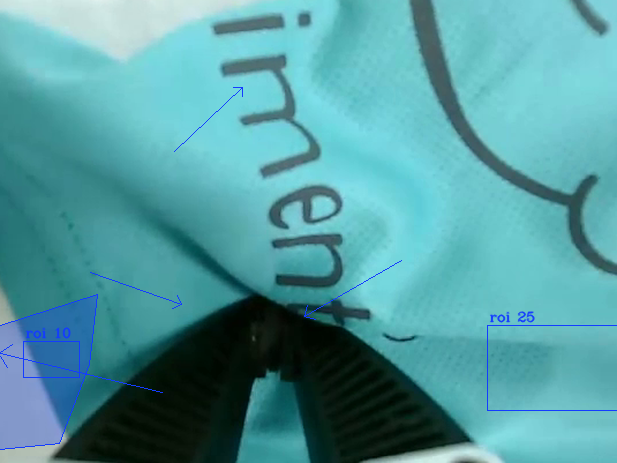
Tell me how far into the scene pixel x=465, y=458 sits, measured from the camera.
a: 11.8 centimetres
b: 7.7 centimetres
b
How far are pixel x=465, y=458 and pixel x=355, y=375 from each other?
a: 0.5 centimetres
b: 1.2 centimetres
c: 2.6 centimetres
c
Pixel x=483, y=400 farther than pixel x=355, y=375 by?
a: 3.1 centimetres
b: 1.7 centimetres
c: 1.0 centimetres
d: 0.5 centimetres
a
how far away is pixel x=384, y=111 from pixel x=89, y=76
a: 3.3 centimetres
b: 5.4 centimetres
b
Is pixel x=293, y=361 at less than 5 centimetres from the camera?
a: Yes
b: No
b
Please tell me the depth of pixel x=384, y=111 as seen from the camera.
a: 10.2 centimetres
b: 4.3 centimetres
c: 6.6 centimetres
a
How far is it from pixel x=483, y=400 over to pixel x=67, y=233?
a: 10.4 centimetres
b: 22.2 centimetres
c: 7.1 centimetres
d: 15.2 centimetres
a
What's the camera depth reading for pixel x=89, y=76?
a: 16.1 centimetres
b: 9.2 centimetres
b
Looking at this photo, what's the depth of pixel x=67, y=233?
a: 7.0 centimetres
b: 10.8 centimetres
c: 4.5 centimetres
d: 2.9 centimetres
b
